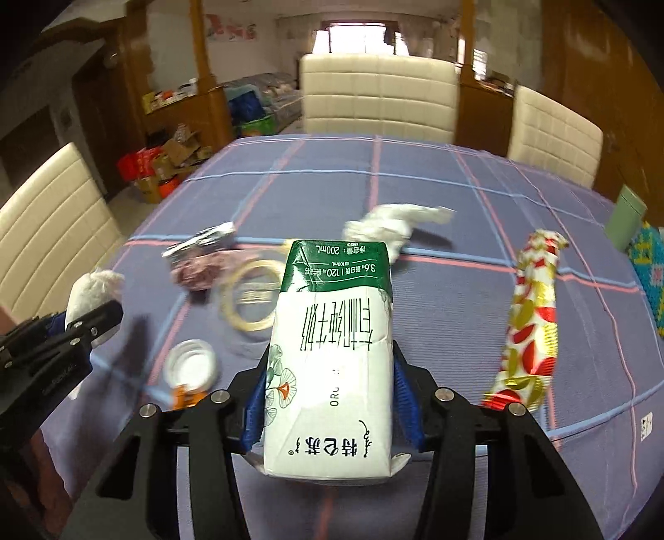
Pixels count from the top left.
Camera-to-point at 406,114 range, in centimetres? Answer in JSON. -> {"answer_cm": 51.6}
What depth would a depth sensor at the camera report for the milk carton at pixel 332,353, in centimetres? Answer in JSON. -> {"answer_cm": 8.6}
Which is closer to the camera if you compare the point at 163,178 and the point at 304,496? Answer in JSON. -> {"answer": "point at 304,496"}
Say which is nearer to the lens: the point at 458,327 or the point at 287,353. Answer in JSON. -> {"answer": "point at 287,353"}
